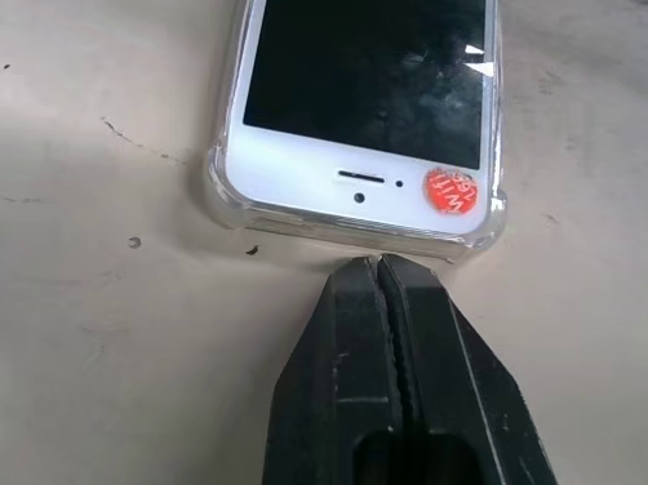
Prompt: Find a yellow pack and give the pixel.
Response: I don't see a yellow pack.

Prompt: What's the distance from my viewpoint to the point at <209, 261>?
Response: 9.9 cm

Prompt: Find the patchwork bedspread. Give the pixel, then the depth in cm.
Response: No patchwork bedspread in view, so I can't say.

